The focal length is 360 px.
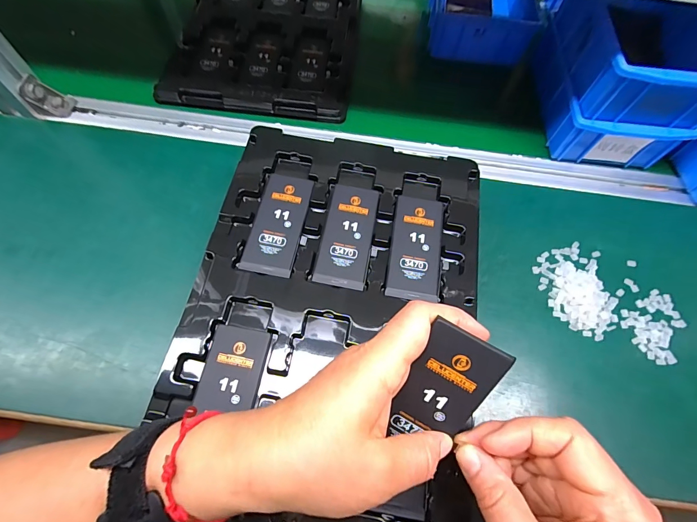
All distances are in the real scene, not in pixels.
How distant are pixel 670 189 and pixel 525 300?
260mm

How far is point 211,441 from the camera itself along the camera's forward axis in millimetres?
170

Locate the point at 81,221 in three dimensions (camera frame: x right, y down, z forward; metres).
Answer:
(-0.270, -0.040, 0.362)

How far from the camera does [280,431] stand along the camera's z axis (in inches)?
6.37

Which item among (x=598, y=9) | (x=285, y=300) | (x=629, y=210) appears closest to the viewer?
(x=285, y=300)

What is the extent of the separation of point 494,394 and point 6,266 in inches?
18.10

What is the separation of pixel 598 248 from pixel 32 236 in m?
0.571

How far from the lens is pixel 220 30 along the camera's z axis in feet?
1.543

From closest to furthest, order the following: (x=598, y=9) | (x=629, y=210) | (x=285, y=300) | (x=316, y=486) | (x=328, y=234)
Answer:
(x=316, y=486) < (x=285, y=300) < (x=328, y=234) < (x=598, y=9) < (x=629, y=210)

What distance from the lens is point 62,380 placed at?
29.4 cm

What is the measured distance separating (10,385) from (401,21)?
1.033 m

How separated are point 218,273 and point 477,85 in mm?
475

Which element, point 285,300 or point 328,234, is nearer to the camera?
point 285,300

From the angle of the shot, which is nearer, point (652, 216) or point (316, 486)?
point (316, 486)

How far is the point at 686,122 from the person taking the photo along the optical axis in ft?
1.188

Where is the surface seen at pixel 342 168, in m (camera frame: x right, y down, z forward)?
(-0.006, -0.088, 0.341)

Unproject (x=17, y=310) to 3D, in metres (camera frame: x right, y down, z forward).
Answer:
(-0.292, 0.044, 0.316)

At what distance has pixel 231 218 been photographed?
316 mm

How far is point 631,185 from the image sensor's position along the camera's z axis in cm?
42.2

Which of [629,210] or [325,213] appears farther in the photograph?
[629,210]

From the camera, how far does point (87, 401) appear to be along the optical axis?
288 mm

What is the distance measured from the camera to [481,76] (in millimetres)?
526

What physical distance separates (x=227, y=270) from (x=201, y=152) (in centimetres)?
18.6
